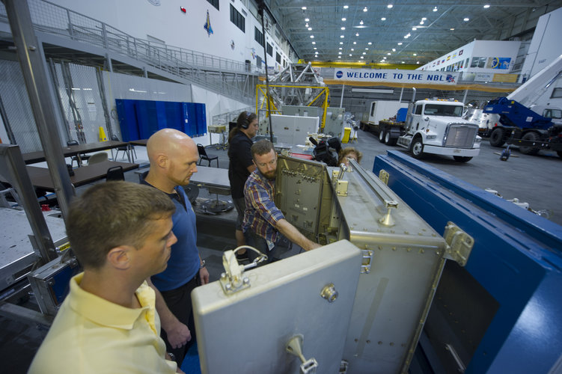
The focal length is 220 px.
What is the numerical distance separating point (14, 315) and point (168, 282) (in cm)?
96

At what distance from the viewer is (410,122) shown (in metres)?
10.5

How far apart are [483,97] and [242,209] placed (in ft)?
88.7

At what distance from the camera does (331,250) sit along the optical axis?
0.71m

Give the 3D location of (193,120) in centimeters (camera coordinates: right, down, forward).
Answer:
(-429, -324, 1084)

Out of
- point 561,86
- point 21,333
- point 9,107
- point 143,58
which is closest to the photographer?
point 21,333

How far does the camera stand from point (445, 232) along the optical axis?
3.65 feet

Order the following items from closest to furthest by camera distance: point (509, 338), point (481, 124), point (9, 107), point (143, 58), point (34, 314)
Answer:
1. point (509, 338)
2. point (34, 314)
3. point (9, 107)
4. point (143, 58)
5. point (481, 124)

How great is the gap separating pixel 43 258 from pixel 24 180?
1.75 feet

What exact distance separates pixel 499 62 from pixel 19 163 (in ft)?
97.1

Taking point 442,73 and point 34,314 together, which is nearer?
point 34,314

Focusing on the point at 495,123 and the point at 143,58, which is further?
the point at 495,123

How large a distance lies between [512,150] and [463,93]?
10.3 metres

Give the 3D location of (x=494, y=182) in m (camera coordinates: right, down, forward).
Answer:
(6.59, -0.15, 6.84)

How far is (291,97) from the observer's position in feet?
34.0

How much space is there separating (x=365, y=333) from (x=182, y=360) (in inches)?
51.5

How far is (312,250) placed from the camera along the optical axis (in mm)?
720

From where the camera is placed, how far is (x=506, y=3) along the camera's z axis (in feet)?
52.1

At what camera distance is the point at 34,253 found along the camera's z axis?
4.93 ft

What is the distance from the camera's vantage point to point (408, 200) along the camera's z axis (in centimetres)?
181

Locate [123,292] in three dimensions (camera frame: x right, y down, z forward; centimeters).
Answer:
(-56, 38, 79)

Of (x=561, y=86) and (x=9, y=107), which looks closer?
(x=9, y=107)

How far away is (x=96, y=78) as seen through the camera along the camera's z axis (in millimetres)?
7410
